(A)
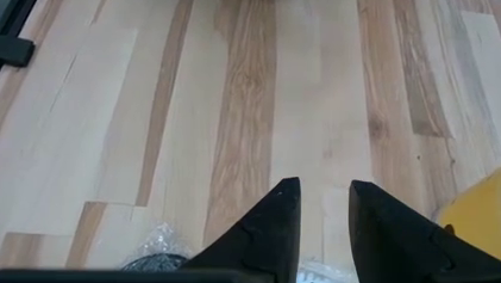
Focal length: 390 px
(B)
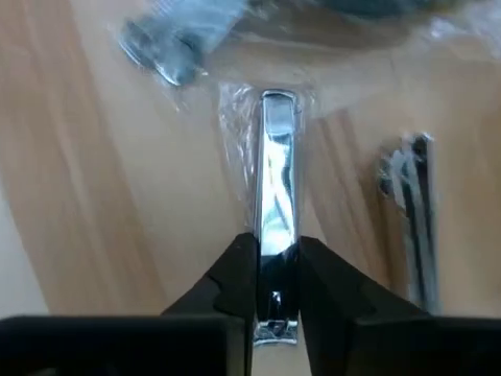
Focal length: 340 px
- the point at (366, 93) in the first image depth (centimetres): 36.3
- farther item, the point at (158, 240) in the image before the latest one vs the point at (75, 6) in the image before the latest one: point at (75, 6) in the image before the latest one
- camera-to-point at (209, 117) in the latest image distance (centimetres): 9.7
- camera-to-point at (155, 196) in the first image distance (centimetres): 29.9
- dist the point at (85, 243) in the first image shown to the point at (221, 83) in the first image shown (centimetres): 16.6
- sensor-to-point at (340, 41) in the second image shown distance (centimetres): 10.2
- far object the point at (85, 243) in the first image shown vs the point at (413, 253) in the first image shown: point at (85, 243) in the first image shown
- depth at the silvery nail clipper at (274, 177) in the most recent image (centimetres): 9.8
